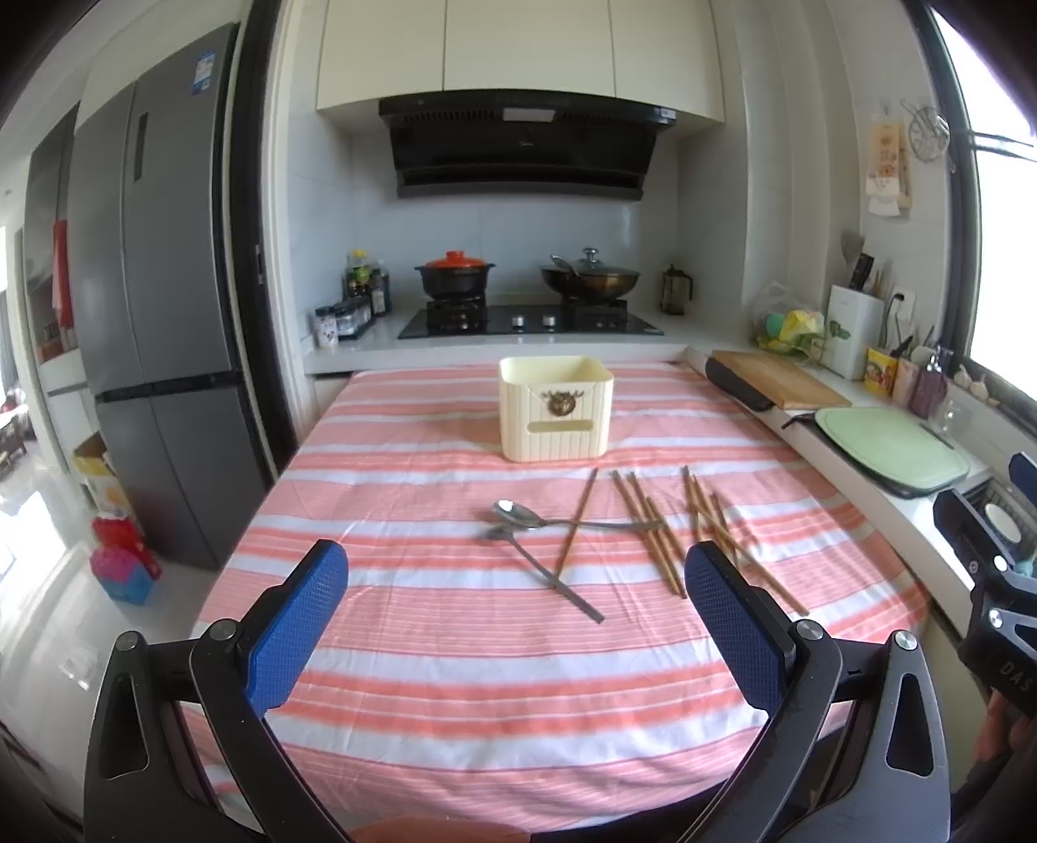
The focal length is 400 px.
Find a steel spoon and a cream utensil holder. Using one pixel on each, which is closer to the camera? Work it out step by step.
Steel spoon: at (498, 534), depth: about 45.8 cm
Cream utensil holder: at (556, 402), depth: about 55.5 cm
Depths: 45.8 < 55.5
Closer to the camera: steel spoon
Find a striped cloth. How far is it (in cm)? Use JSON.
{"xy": [455, 689], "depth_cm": 27.6}
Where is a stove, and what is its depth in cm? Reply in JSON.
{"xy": [462, 317], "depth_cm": 116.7}
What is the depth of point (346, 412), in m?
0.748
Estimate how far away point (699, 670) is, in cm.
27.7
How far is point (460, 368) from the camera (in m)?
0.970
